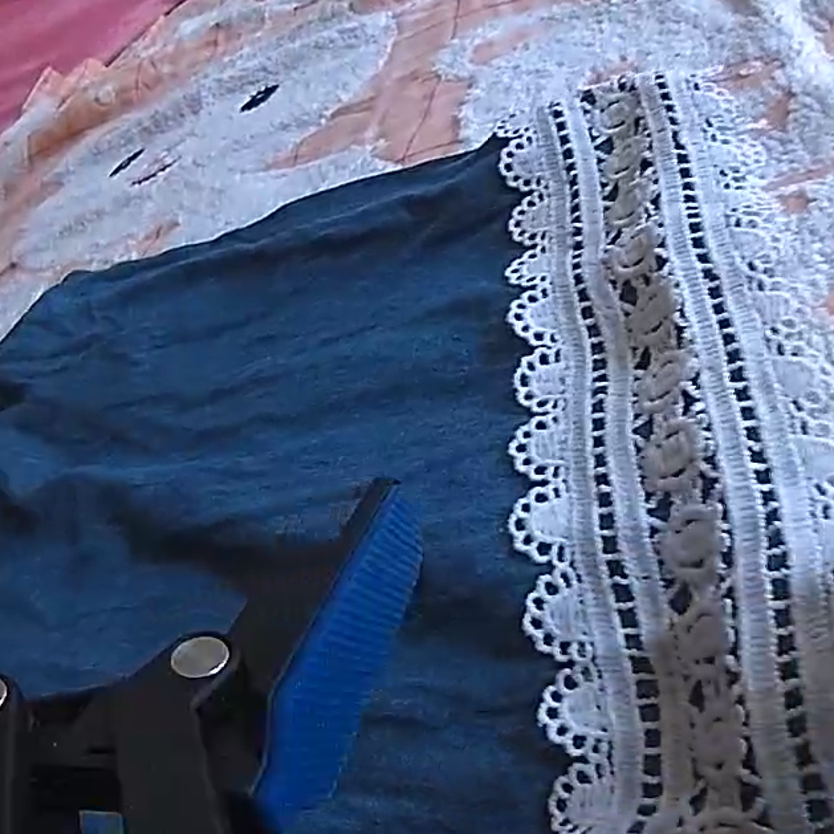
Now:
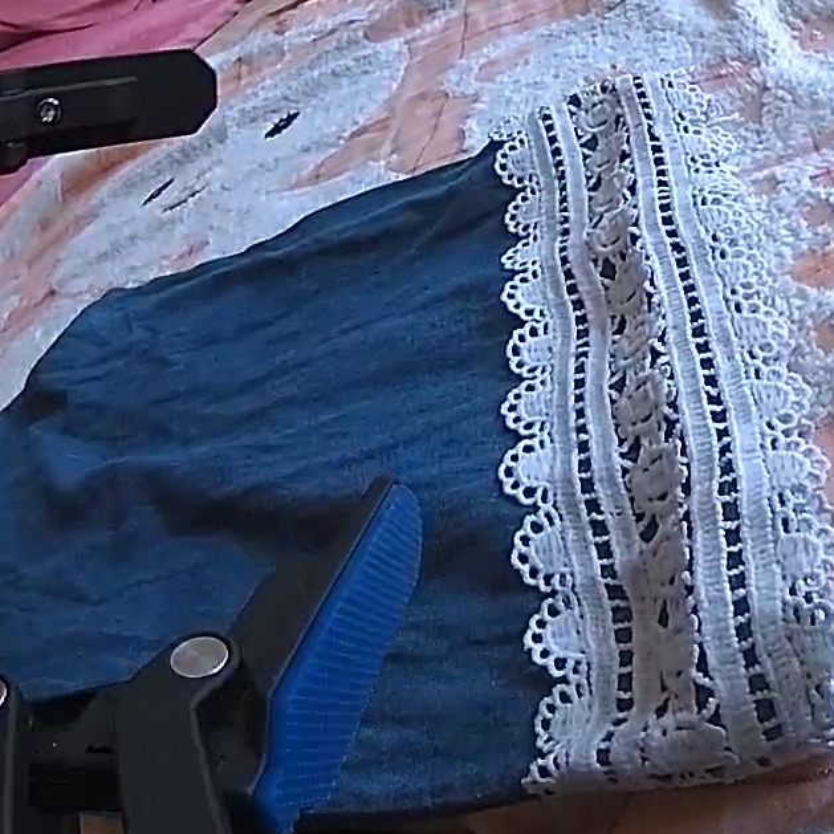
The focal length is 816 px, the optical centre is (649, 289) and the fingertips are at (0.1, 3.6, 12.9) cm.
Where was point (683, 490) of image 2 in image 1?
[725, 561]
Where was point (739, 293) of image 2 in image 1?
[780, 332]
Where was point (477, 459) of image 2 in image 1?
[482, 506]
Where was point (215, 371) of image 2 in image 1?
[183, 376]
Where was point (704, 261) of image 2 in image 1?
[740, 293]
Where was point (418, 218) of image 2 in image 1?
[411, 217]
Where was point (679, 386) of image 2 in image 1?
[718, 439]
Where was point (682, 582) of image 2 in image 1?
[724, 666]
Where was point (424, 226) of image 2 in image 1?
[418, 226]
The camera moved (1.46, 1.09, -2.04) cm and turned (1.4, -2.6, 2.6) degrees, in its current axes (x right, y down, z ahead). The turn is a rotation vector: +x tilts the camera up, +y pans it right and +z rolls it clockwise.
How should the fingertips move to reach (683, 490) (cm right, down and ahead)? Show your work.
Match in image 1: (725, 561)
Lens distortion: small
Corrected for the turn = (725, 561) rotated by (-1.4, 2.6, -2.6) degrees = (776, 580)
Parallax in x = 776 - 683 = 93 px
Pixels from centre = 776 - 649 = 127 px
Depth = (focal length × move right - pixels from centre × move ahead) / parallax = (816 × 1.46 - 127 × (-2.04)) / 93 = (1191.36 - (-259.08)) / 93 = 1450.44 / 93 = 15.6 cm
Right of the camera = (x - centre x) × depth / focal length = (683 - 649) × 15.6 / 816 = 0.7 cm
Down from the camera = (y - centre y) × depth / focal length = (490 - 289) × 15.6 / 816 = 3.8 cm
Offset = (right, down, depth) - fingertips = (0.7, 3.8, 15.6) - (0.1, 3.6, 12.9) = (0.6, 0.2, 2.7) cm
Between the fingers? no
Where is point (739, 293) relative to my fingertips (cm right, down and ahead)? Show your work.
Match in image 1: (780, 332)
Lens distortion: small
Corrected for the turn = (780, 332) rotated by (-1.4, 2.6, -2.6) degrees = (821, 346)
Parallax in x = 821 - 739 = 82 px
Pixels from centre = 821 - 649 = 172 px
Depth = (focal length × move right - pixels from centre × move ahead) / parallax = (816 × 1.46 - 172 × (-2.04)) / 82 = (1191.36 - (-350.88)) / 82 = 1542.24 / 82 = 18.8 cm
Right of the camera = (x - centre x) × depth / focal length = (739 - 649) × 18.8 / 816 = 2.1 cm
Down from the camera = (y - centre y) × depth / focal length = (293 - 289) × 18.8 / 816 = 0.1 cm
Offset = (right, down, depth) - fingertips = (2.1, 0.1, 18.8) - (0.1, 3.6, 12.9) = (2.0, -3.5, 5.9) cm
Between the fingers? no
